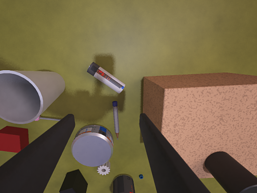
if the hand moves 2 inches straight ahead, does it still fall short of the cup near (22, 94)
yes

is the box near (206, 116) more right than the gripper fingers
yes

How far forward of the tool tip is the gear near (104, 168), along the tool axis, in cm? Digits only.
9.7

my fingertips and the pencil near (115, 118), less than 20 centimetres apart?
yes

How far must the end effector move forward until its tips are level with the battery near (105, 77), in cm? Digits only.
10.1

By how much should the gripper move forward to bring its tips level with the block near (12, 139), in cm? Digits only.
9.0

